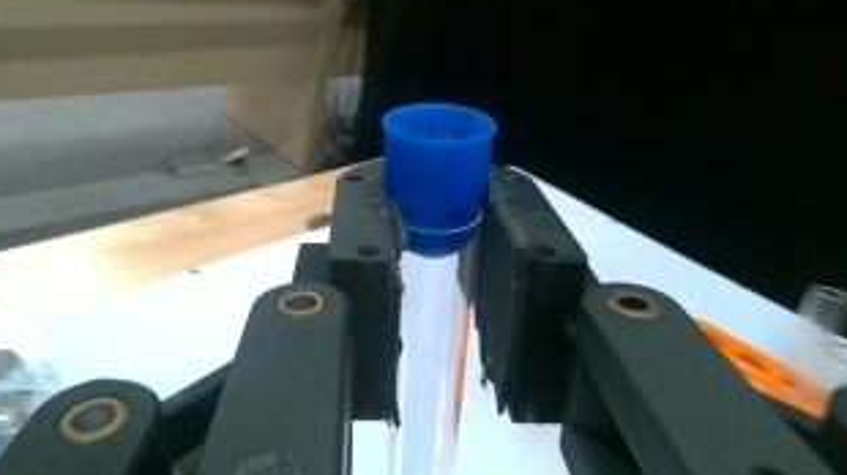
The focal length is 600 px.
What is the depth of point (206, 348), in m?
0.337
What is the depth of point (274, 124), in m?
2.129
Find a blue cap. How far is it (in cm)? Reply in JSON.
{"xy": [438, 181], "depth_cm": 9.6}
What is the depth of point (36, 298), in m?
0.368
